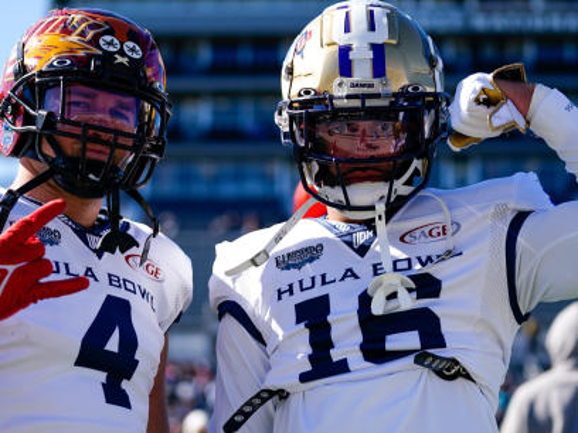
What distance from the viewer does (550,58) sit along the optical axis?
118ft

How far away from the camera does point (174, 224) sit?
3199cm

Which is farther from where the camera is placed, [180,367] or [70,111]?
[180,367]

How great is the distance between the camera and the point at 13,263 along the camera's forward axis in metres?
2.11

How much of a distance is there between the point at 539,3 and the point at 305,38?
35.4 metres

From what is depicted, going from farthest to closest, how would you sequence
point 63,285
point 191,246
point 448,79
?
point 448,79, point 191,246, point 63,285

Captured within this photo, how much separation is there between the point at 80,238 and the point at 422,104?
1.00 metres

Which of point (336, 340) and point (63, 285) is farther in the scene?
point (336, 340)

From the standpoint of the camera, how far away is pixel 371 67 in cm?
283

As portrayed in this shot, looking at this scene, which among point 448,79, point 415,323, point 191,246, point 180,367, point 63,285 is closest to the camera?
point 63,285

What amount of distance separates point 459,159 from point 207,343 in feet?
45.9

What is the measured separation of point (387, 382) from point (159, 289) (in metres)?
0.73

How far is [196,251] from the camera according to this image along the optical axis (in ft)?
91.4

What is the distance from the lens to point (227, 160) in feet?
115

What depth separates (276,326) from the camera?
274cm

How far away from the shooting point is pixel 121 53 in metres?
2.79

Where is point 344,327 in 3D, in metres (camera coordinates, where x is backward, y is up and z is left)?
(-2.64, -0.28, -0.14)

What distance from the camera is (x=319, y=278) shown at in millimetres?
2743

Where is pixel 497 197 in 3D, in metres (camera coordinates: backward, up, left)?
(-2.75, 0.05, -0.55)

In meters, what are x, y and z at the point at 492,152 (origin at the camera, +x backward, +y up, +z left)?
(-34.70, 2.16, -6.80)

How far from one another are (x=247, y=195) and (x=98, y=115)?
3207 centimetres

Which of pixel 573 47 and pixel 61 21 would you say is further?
pixel 573 47

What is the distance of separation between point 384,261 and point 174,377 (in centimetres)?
1817
